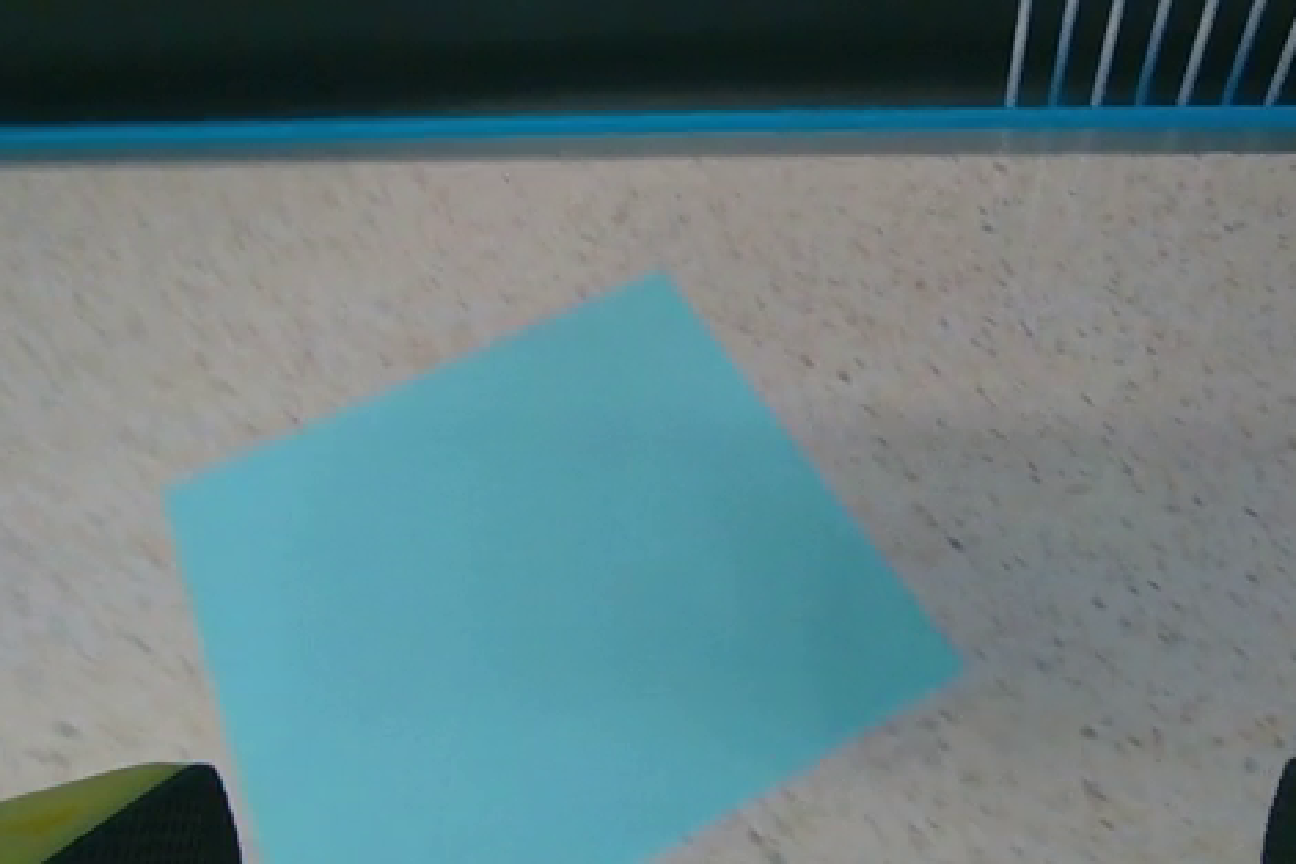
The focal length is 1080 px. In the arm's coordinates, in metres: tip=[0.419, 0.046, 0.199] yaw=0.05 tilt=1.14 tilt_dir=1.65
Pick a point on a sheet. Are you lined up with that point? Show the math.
Sheet: pixel (540, 628)
Spot straight below the gripper: below the image
Error right in the image: about -0.073 m
Error up in the image: about 0.121 m
Image right, in the arm's axes = (cos(yaw), sin(yaw)) = (cos(0.05), sin(0.05)) = (0.999, 0.050)
Image up, in the arm's axes = (-sin(yaw), cos(yaw)) = (-0.050, 0.999)
Move = error right * image right + error up * image up = -0.073 * (0.999, 0.050) + 0.121 * (-0.050, 0.999) = (-0.079, 0.117) m
Goal = tip + move = (0.419, 0.046) + (-0.079, 0.117) = (0.340, 0.163) m
Distance to move = sqrt((-0.079)^2 + 0.117^2) = 0.141 m
Lined up (within 0.02 m)? 0.141 >= 0.02, so no
